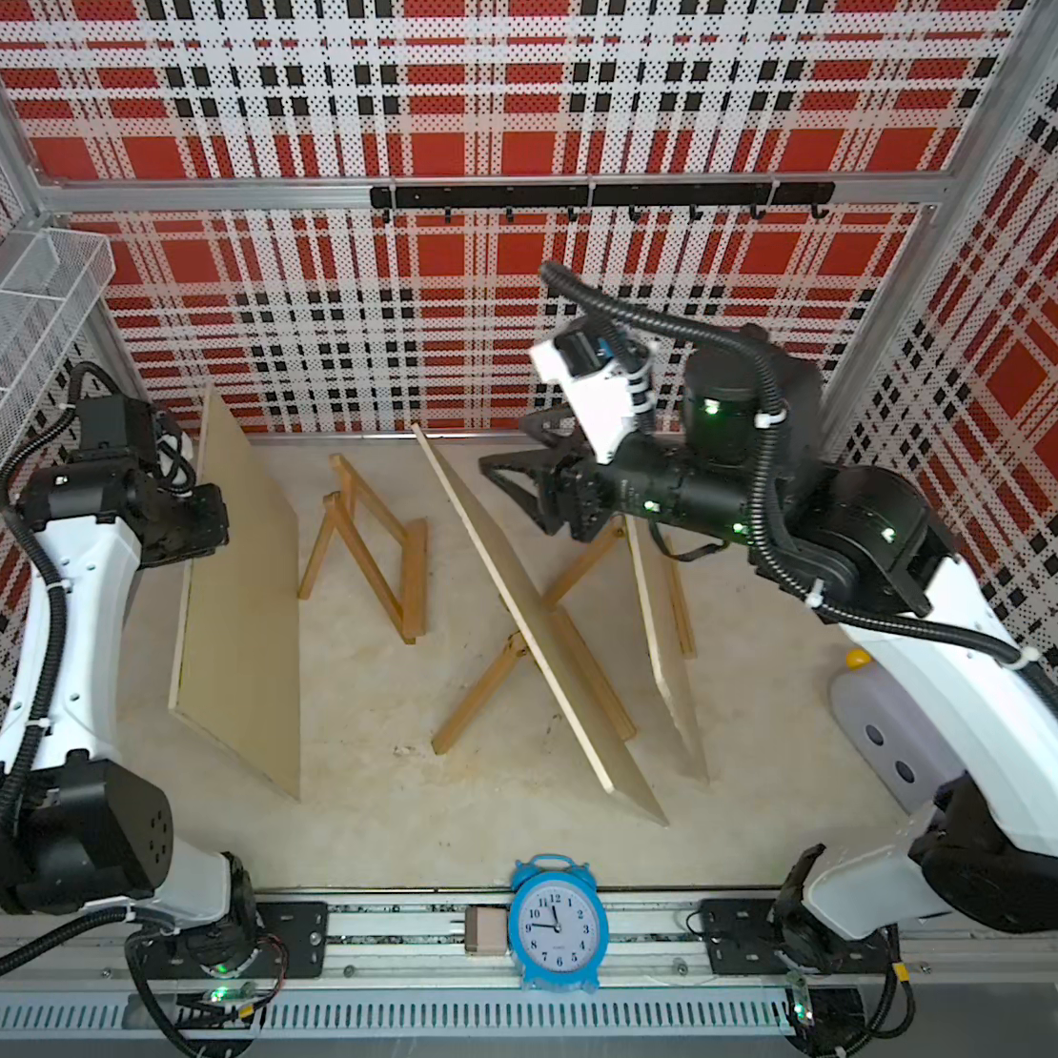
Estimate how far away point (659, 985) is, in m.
0.728
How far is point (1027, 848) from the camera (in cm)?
41.7
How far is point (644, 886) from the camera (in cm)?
79.3
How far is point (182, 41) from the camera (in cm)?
79.1
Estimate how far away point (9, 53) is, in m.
0.800
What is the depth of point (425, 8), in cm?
76.7
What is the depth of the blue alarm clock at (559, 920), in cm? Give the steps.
Endpoints: (511, 920), (607, 920)
Real span ≈ 10.2 cm
Span in the image = 607 − 511 = 96 px
Focal length ≈ 700 px
Distance = focal length × real span ÷ span in the image = 700 × 10.2 ÷ 96 = 74.4 cm
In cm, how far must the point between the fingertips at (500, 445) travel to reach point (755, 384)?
22.2
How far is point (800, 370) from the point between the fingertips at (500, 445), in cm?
23.7
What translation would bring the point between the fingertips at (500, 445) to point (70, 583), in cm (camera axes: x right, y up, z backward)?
-29.9, -10.1, 7.9
